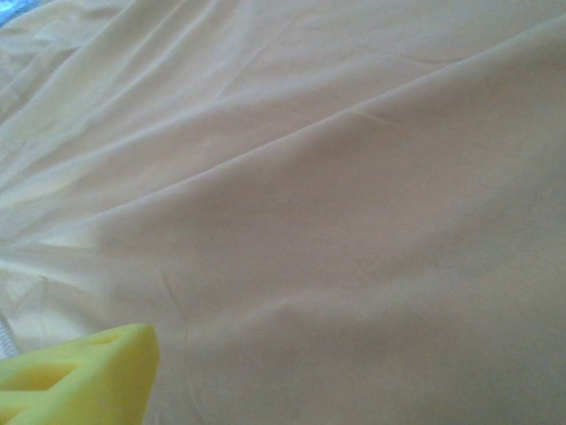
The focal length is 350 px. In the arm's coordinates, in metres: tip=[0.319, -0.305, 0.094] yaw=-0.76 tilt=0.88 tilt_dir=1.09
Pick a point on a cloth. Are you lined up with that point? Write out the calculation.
Cloth: pixel (313, 188)
Going straight down, the gripper lands at: (342, 348)
Error right in the picture ~ -0.010 m
Error up in the picture ~ 0.080 m
Picture right, in the arm's axes = (cos(yaw), sin(yaw)) = (cos(-0.76), sin(-0.76)) = (0.725, -0.689)
Picture up, in the arm's axes = (-sin(yaw), cos(yaw)) = (0.689, 0.725)
Move = error right * picture right + error up * picture up = -0.010 * (0.725, -0.689) + 0.080 * (0.689, 0.725) = (0.048, 0.065) m
New position = tip + move = (0.319, -0.305) + (0.048, 0.065) = (0.367, -0.240) m
Distance to move = sqrt(0.048**2 + 0.065**2) = 0.081 m
Lined up (within 0.02 m)? 0.081 >= 0.02, so no
